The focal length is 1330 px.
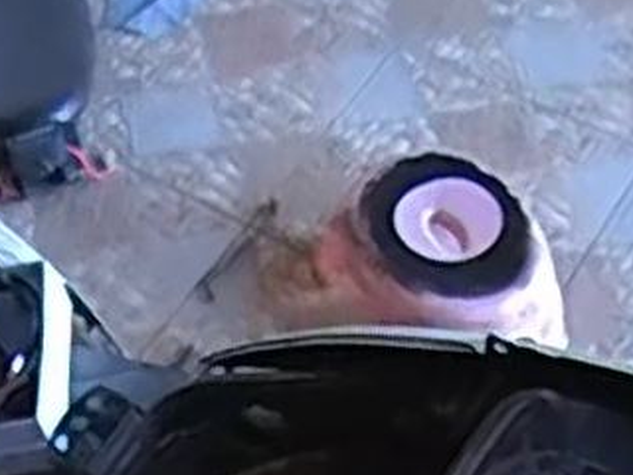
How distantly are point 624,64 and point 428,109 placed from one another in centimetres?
33.8

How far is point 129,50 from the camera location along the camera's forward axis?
80.93 inches

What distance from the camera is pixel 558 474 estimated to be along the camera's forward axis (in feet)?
2.489

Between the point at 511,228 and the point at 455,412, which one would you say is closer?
the point at 455,412

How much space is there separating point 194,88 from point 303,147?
0.215m

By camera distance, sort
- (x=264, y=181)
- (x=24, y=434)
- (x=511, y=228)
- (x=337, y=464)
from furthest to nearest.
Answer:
1. (x=264, y=181)
2. (x=511, y=228)
3. (x=24, y=434)
4. (x=337, y=464)

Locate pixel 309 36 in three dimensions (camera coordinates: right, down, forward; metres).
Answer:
(-0.012, -0.317, 2.129)

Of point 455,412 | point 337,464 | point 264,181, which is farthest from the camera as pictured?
point 264,181

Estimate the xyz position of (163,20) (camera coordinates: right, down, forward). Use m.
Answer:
(-0.243, -0.343, 2.123)

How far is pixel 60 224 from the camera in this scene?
1.862 m

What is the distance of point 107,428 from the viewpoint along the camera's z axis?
1.015m

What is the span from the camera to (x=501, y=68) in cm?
212.6

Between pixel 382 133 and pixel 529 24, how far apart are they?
387 mm

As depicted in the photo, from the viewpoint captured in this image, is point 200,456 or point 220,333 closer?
point 200,456

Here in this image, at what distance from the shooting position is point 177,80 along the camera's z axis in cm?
203.8

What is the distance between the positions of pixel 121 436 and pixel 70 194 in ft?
3.025

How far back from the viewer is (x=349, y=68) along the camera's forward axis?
208.0 centimetres

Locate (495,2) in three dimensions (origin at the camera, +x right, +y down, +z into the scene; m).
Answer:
(0.292, -0.383, 2.221)

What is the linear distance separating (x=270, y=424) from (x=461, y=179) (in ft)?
2.330

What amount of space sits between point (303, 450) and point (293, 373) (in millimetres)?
76

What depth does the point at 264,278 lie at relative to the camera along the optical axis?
1833 mm

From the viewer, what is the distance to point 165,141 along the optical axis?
1.957 m

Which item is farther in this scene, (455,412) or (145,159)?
(145,159)
